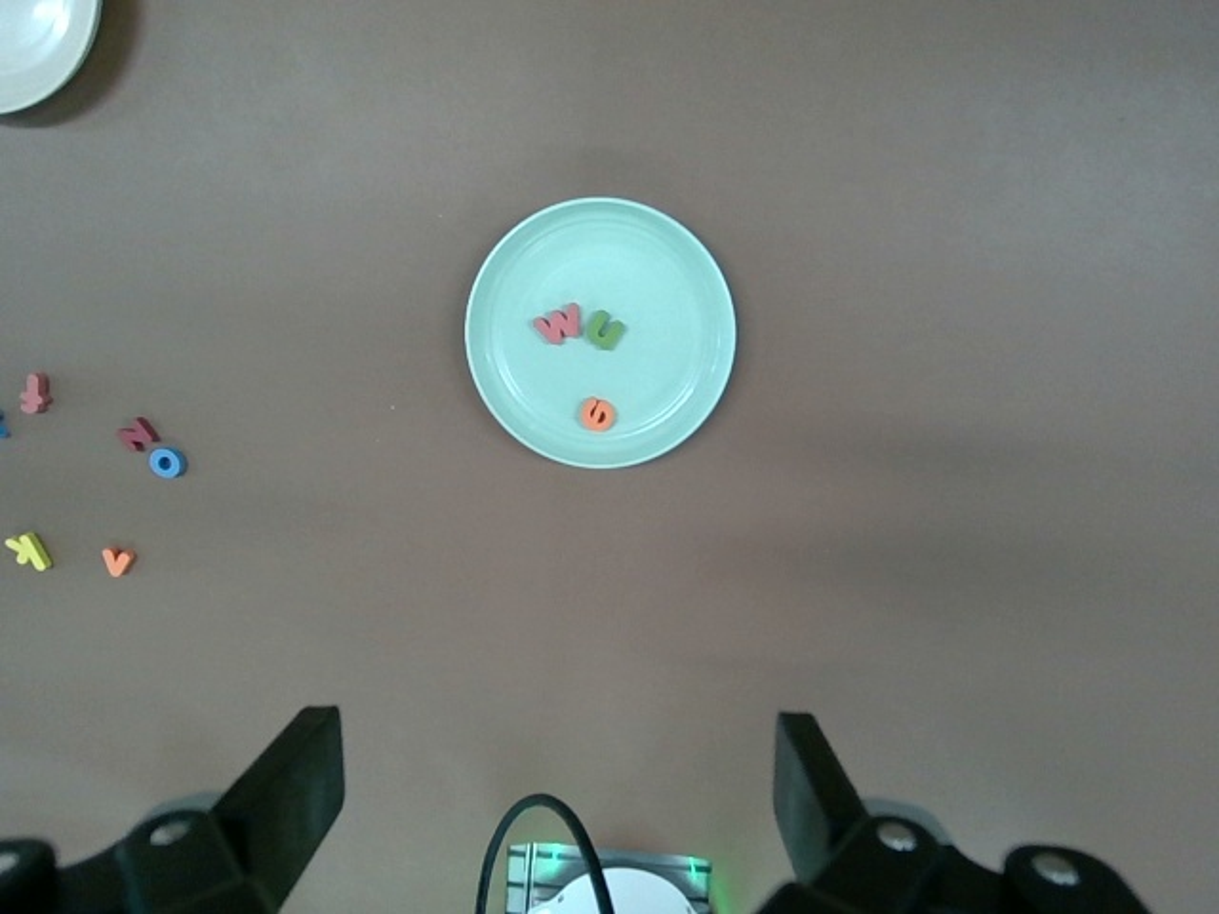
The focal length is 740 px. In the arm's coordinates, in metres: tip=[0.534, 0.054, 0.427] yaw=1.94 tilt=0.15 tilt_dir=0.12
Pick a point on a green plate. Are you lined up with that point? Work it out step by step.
Green plate: at (658, 258)
Where the gripper would land: (614, 397)
Offset right in the picture: about 0.033 m
Offset up in the picture: about 0.104 m
Picture right, in the arm's axes = (cos(yaw), sin(yaw)) = (cos(1.94), sin(1.94)) = (-0.361, 0.933)
Picture up, in the arm's axes = (-sin(yaw), cos(yaw)) = (-0.933, -0.361)
Move = offset right * picture right + offset up * picture up = 0.033 * (-0.361, 0.933) + 0.104 * (-0.933, -0.361) = (-0.109, -0.007) m
Target = tip + move = (0.534, 0.054) + (-0.109, -0.007) = (0.425, 0.047) m
Length of the move = sqrt((-0.109)^2 + (-0.007)^2) = 0.109 m
Lined up (within 0.02 m)? 0.109 >= 0.02, so no
